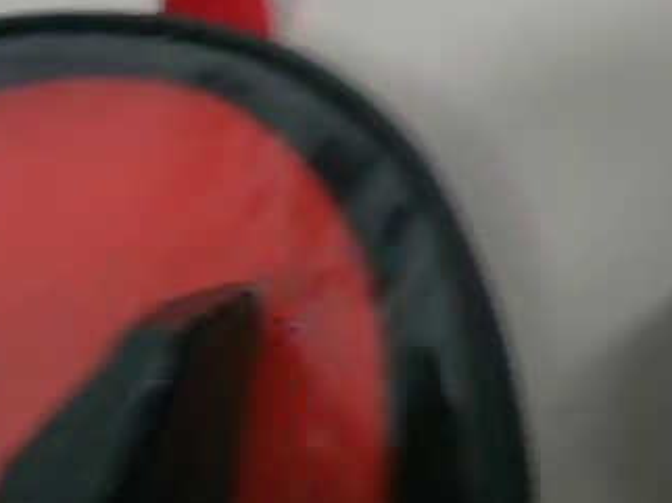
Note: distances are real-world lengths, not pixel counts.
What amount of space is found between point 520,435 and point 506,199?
0.04m

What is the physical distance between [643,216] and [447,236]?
0.03 m

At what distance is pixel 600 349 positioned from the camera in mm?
103

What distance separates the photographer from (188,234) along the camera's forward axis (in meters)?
0.12

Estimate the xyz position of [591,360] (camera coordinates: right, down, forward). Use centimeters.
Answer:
(3.3, 1.4, 10.3)

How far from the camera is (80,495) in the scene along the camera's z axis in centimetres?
6.3

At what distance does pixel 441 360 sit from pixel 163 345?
0.03 meters

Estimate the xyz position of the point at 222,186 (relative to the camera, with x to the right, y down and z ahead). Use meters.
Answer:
(-0.016, -0.009, 0.117)

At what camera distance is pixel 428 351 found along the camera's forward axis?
0.09 m

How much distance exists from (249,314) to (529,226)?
0.134ft

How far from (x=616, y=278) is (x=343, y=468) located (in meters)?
0.04

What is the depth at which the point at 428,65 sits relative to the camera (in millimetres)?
127

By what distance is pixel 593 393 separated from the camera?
0.10 meters

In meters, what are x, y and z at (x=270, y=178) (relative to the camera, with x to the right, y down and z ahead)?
(-0.009, -0.010, 0.114)

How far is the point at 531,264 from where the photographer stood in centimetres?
11.1

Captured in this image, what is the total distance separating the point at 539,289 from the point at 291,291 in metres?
0.03

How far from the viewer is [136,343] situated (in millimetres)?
77

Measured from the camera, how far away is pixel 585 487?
0.318ft
